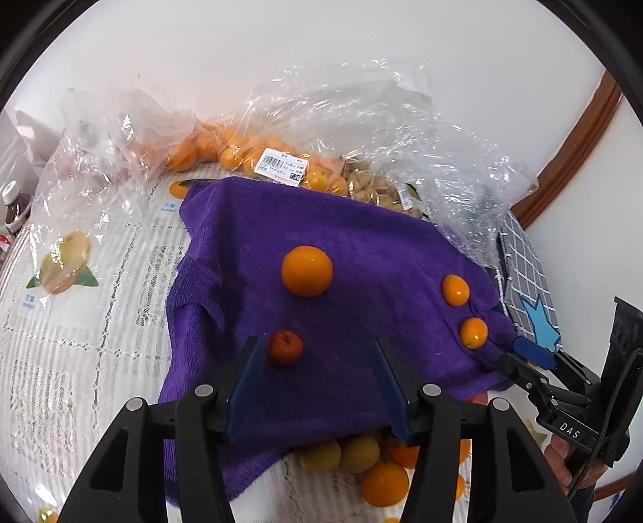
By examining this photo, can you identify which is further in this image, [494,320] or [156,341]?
[494,320]

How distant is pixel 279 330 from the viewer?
0.155m

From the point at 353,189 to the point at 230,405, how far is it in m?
0.300

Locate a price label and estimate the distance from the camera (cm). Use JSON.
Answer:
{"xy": [283, 166], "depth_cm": 27.4}

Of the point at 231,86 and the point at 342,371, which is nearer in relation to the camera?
the point at 342,371

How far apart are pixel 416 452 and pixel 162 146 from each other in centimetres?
34.6

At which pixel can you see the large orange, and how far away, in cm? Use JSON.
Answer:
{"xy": [307, 271], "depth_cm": 18.0}

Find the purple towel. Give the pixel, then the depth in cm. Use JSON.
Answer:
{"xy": [362, 249], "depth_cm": 26.2}

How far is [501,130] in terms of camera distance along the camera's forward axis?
32.9 cm

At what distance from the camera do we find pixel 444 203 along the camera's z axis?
31.0cm

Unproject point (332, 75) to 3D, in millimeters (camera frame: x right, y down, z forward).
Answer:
(21, -274, 248)

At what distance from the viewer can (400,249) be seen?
0.933ft

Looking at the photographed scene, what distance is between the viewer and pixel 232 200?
7.95 inches

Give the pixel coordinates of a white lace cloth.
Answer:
[79,341]

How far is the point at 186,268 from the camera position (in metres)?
0.122

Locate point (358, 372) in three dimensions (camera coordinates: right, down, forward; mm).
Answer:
(30, 69, 173)

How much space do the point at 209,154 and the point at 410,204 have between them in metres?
0.273

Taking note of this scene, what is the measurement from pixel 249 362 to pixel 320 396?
3.14 inches

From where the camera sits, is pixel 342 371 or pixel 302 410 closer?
pixel 302 410

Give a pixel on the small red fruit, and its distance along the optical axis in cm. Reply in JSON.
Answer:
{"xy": [285, 346], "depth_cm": 14.8}

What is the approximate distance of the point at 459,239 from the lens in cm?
29.5

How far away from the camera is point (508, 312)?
28.2cm
